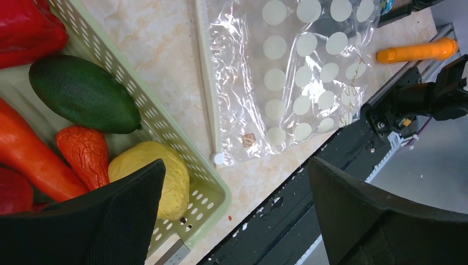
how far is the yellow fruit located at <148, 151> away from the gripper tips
11.3cm
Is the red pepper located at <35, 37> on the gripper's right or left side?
left
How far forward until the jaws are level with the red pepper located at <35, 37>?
9.6cm
